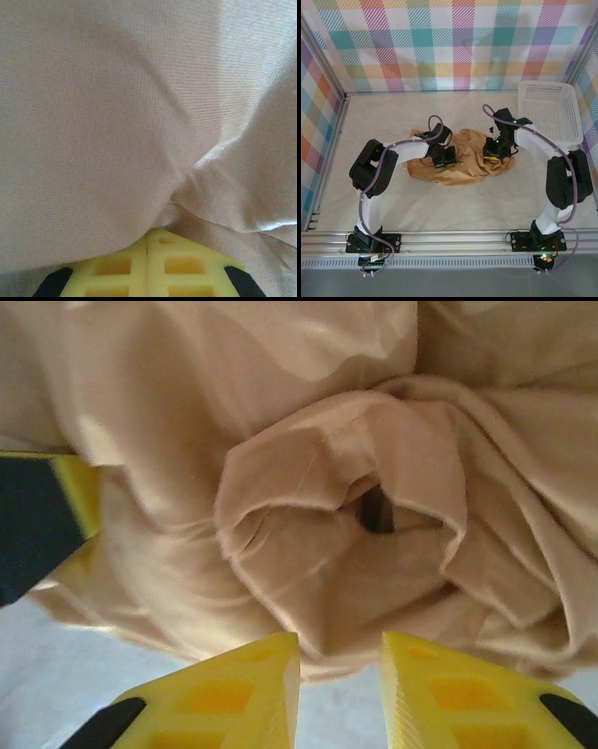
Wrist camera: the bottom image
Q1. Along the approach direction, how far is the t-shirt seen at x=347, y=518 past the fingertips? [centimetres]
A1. 4.6 centimetres.

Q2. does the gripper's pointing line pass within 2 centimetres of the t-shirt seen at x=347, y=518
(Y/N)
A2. Y.

